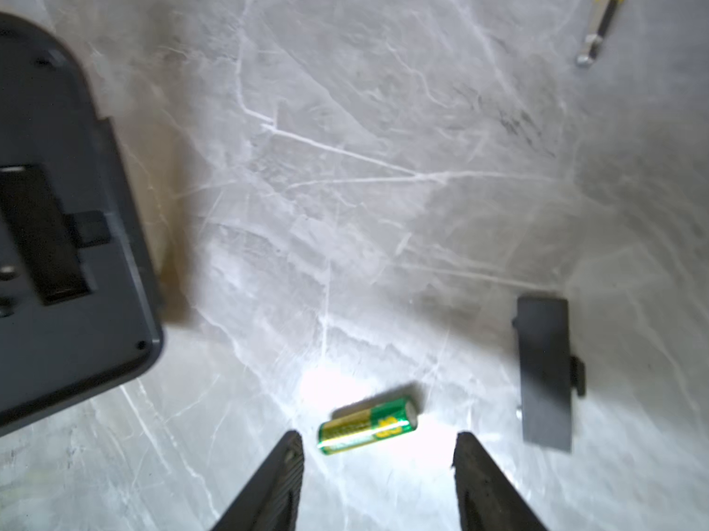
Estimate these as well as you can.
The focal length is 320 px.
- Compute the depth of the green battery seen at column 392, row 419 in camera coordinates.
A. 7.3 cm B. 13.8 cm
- B
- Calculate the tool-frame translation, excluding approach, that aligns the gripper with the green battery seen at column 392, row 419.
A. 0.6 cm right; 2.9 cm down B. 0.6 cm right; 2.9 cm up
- A
